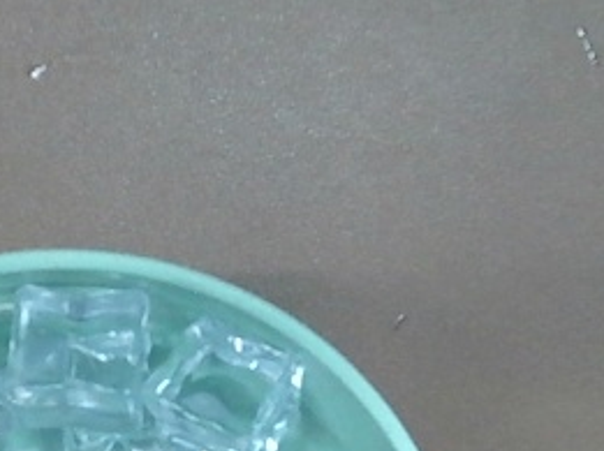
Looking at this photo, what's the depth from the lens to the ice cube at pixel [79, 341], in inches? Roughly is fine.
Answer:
6
